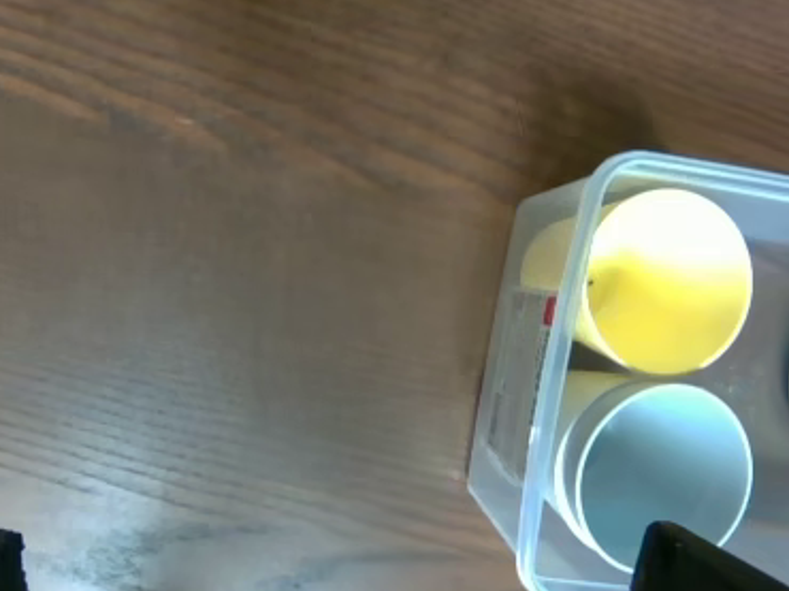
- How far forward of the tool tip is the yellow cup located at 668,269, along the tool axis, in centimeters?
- Approximately 22.6 cm.
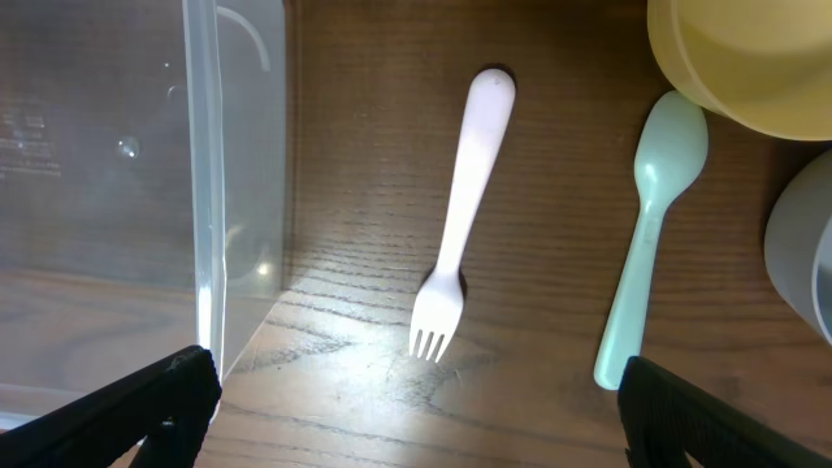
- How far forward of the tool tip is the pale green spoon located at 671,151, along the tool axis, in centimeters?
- Approximately 12.5 cm.
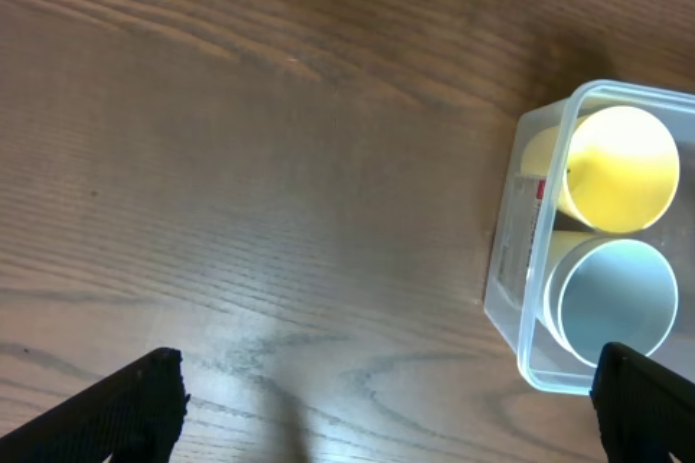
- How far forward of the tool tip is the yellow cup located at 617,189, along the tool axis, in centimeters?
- Approximately 21.9 cm.
